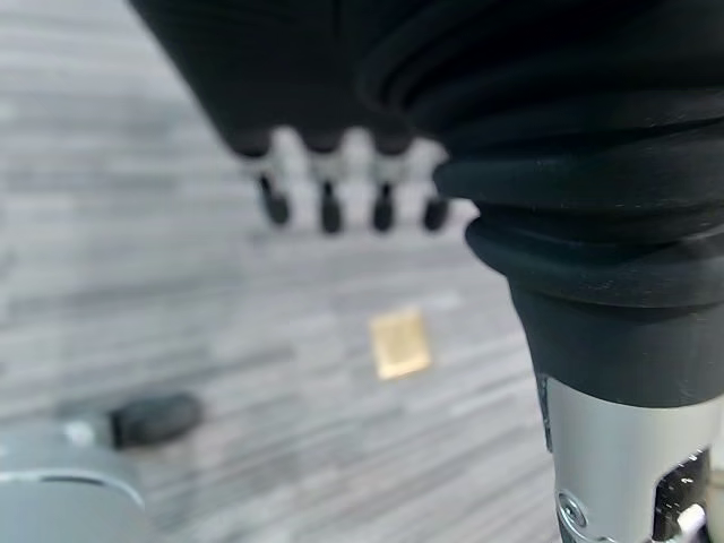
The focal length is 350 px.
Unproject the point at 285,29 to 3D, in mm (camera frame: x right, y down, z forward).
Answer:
(-23, -72, 98)

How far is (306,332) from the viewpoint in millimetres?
605

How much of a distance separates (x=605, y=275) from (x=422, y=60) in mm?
60

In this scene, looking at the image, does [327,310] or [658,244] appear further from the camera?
[327,310]

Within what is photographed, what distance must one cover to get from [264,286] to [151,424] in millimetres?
253

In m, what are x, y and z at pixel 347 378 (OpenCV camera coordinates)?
(-0.038, 0.151, 0.615)

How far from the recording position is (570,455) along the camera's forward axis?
0.364 ft

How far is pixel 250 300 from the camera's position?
58.4 cm

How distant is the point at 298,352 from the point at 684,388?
54.8 cm

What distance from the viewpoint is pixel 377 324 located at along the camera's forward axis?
655mm

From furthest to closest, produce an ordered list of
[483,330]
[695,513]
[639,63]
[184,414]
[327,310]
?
[483,330], [327,310], [184,414], [695,513], [639,63]

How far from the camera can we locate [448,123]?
8.4 cm

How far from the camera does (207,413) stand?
20.94 inches

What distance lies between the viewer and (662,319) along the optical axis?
8.4cm

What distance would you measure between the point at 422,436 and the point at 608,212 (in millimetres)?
641

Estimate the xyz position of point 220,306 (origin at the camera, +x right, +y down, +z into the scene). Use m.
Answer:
(-0.240, 0.023, 0.567)

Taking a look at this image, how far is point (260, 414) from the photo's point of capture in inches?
21.91

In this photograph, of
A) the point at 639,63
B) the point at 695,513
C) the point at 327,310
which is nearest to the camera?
the point at 639,63

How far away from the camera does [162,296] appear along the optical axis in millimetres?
543

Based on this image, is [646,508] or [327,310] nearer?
[646,508]

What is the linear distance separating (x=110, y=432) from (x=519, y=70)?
60.3 cm

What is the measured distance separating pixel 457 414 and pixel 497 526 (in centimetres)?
22.5

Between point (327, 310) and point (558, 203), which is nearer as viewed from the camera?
point (558, 203)
